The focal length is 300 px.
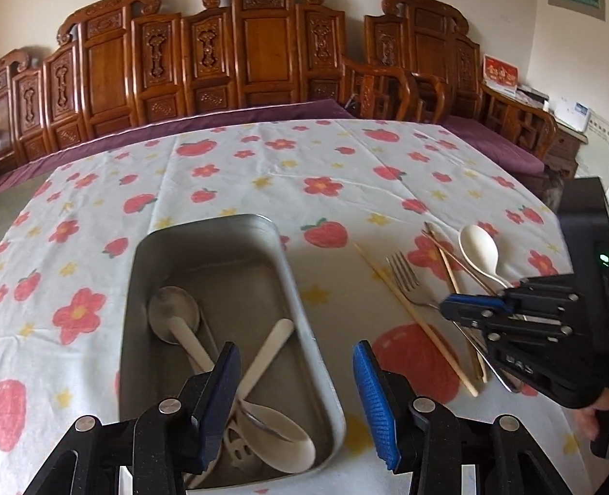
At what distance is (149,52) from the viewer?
0.937 meters

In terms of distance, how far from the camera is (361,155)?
505 millimetres

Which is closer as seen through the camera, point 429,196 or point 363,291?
point 363,291

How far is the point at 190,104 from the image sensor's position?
1.094m

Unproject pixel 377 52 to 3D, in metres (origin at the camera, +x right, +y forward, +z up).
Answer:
(0.341, 1.148, 0.922)

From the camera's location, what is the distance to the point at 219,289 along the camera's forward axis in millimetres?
260

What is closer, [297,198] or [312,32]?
[297,198]

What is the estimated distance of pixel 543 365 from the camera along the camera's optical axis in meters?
0.111

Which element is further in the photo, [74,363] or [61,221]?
[61,221]

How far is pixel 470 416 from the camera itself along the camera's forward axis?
174mm

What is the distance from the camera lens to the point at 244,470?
0.482 feet

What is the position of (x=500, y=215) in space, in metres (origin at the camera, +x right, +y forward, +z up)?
(0.307, 0.393, 0.057)

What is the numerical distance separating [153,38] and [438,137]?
117.4 cm

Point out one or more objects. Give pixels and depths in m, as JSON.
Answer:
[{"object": "tray", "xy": [298, 303], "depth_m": 0.190}]

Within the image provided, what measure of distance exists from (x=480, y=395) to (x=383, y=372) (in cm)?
16.5

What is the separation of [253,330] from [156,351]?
82 millimetres

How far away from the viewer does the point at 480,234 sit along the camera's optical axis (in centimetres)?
31.0

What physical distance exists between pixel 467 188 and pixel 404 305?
12.11 inches
